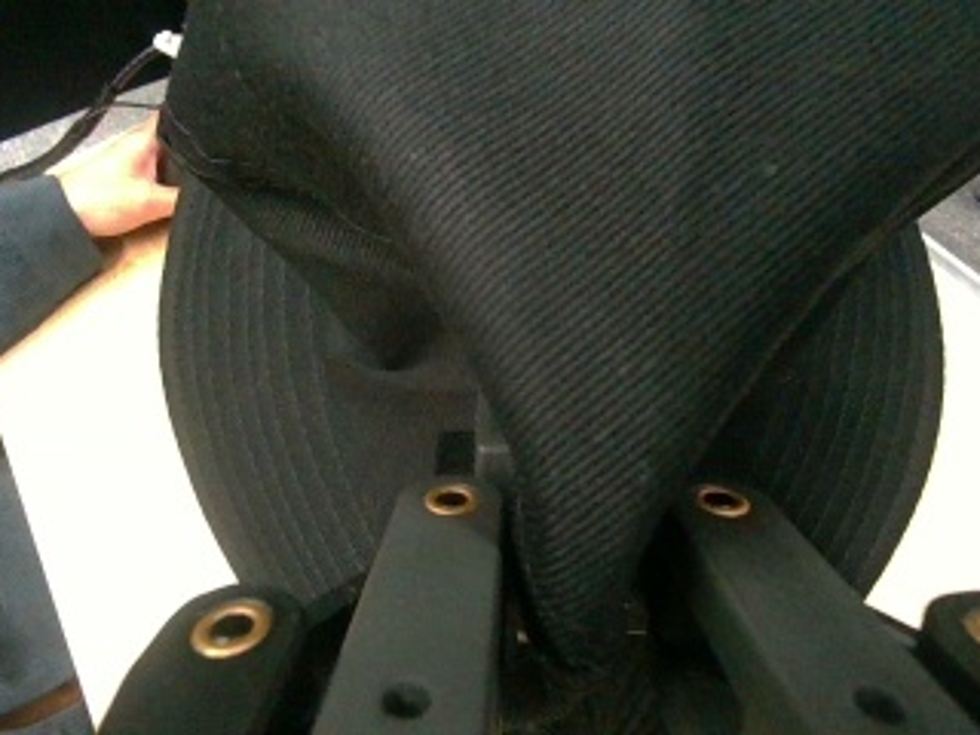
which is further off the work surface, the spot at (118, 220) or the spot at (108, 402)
spot at (118, 220)
